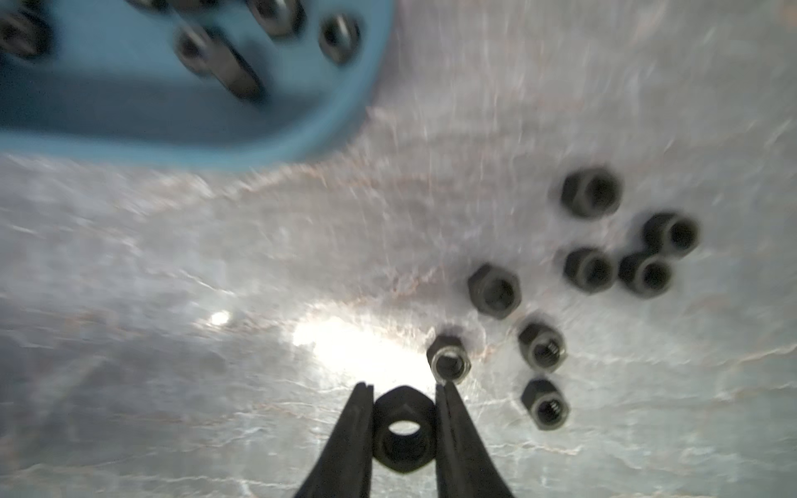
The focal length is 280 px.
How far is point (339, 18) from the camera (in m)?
0.13
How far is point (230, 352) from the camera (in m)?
0.15
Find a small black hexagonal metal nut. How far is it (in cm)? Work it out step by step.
Location: (671, 232)
Edge pixels: (668, 255), (674, 212)
Span in the image = √((674 - 668)² + (255 - 212)²) = 43 px
True span ≈ 2.1 cm
Distance = focal length · true span / span in the image = 280 · 2.1 / 43 = 13.7 cm
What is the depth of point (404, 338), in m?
0.15
